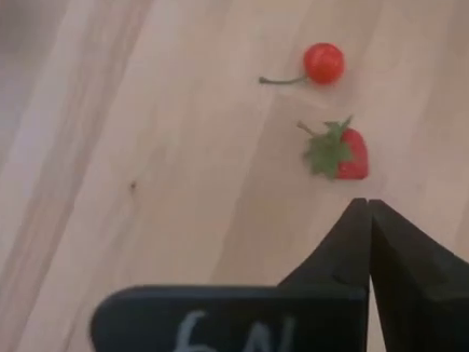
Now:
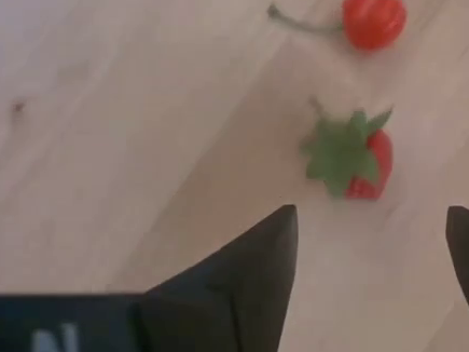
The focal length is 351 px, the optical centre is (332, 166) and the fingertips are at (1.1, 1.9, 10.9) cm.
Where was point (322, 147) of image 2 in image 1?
[316, 152]
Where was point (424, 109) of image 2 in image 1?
[380, 108]
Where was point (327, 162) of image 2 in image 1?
[321, 160]
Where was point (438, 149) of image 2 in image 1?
[400, 131]
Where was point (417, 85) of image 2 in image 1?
[370, 94]
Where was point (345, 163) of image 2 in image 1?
[332, 156]
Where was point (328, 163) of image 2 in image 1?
[322, 161]
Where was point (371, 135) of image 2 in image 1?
[343, 133]
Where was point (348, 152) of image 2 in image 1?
[332, 149]
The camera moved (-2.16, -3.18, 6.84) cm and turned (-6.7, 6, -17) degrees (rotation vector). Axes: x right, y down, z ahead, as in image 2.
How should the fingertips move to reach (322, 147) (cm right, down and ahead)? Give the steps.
In image 1: (316, 152)
Lens distortion: small
Corrected for the turn = (316, 152) rotated by (6.7, -6, 17) degrees = (290, 101)
Parallax in y = 101 - 147 = -46 px
Pixels from centre = 101 - 166 = -65 px
Depth = (focal length * move down - pixels from centre * move ahead) / parallax = (351 * (-3.18) - (-65) * 6.84) / (-46) = (-1116.18 - (-444.6)) / (-46) = -671.58 / (-46) = 14.6 cm
Right of the camera = (x - centre x) * depth / focal length = (322 - 332) * 14.6 / 351 = -0.4 cm
Down from the camera = (y - centre y) * depth / focal length = (147 - 166) * 14.6 / 351 = -0.8 cm
Offset = (right, down, depth) - fingertips = (-0.4, -0.8, 14.6) - (1.1, 1.9, 10.9) = (-1.5, -2.7, 3.7) cm
Between the fingers? no
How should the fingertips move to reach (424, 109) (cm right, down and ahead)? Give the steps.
In image 1: (380, 108)
Lens distortion: small
Corrected for the turn = (380, 108) rotated by (6.7, -6, 17) degrees = (365, 78)
Parallax in x = 365 - 424 = -59 px
Pixels from centre = 365 - 332 = 33 px
Depth = (focal length * move right - pixels from centre * move ahead) / parallax = (351 * (-2.16) - 33 * 6.84) / (-59) = (-758.16 - 225.72) / (-59) = -983.88 / (-59) = 16.7 cm
Right of the camera = (x - centre x) * depth / focal length = (424 - 332) * 16.7 / 351 = 4.4 cm
Down from the camera = (y - centre y) * depth / focal length = (109 - 166) * 16.7 / 351 = -2.7 cm
Offset = (right, down, depth) - fingertips = (4.4, -2.7, 16.7) - (1.1, 1.9, 10.9) = (3.3, -4.6, 5.8) cm
Between the fingers? no
